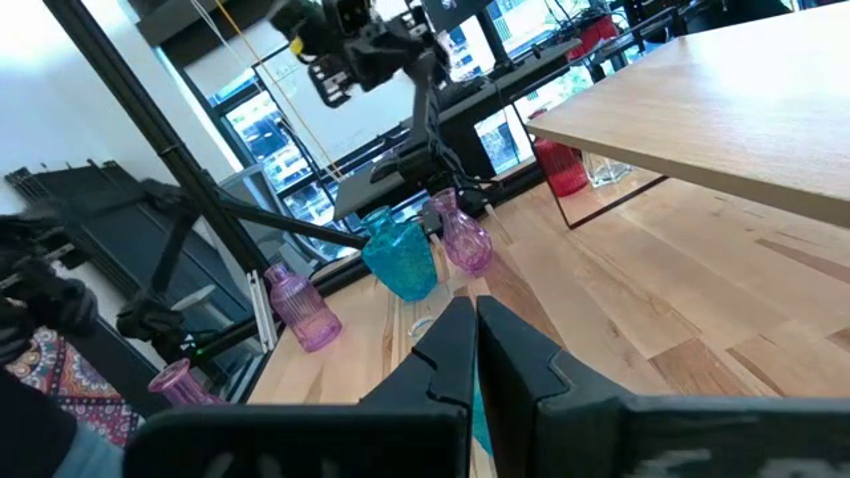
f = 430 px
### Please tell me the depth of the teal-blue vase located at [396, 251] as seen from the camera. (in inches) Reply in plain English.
The teal-blue vase located at [396, 251] sits about 21.9 in away.

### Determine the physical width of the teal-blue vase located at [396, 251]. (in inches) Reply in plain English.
Looks like 3.3 in.

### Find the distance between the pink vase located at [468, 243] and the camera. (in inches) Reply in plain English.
22.5 in or so.

